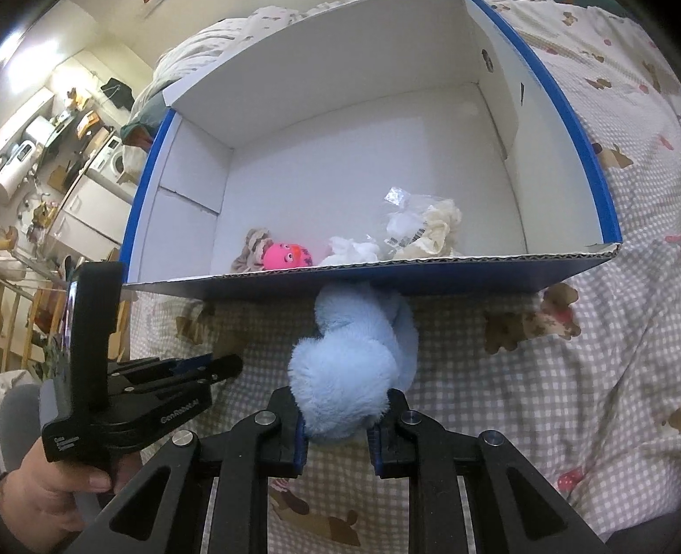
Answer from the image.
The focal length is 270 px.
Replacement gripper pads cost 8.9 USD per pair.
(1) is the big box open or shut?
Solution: open
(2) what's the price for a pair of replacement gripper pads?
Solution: A pair of replacement gripper pads costs 8.9 USD.
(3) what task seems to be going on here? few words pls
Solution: moving soft toys into or out of a box
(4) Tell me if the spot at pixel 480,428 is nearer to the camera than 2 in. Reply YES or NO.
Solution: NO
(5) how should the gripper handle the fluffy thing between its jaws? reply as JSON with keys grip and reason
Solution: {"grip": "gentle but firm", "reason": "it looks soft and will compress, so squeeze just enough that it doesn't slip"}
